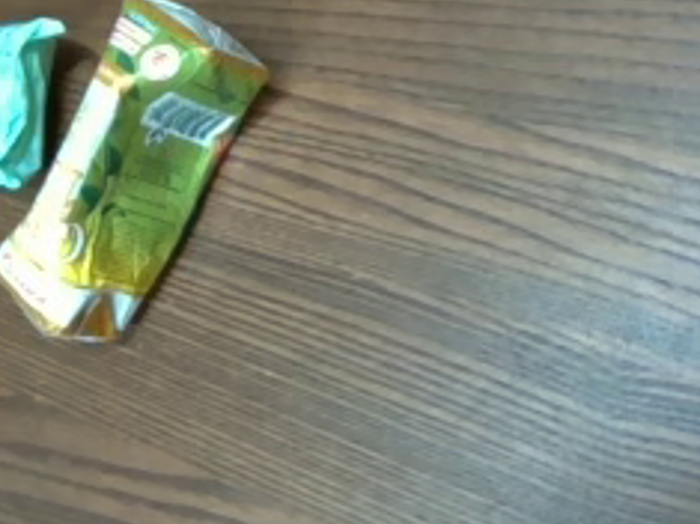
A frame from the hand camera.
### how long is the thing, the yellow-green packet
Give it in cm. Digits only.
13.4

